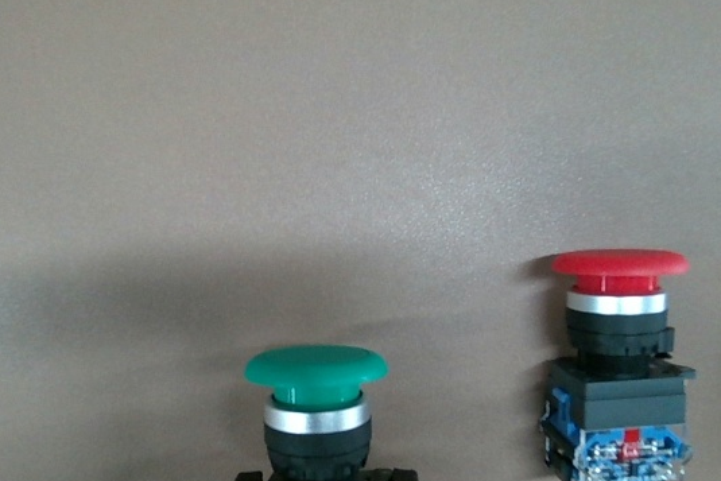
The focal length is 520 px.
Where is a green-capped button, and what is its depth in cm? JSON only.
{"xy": [310, 377], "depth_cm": 13.1}
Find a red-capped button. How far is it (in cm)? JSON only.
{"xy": [616, 272], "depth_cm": 14.9}
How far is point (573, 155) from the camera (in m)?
0.176
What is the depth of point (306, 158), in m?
0.171
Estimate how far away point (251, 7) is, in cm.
16.5
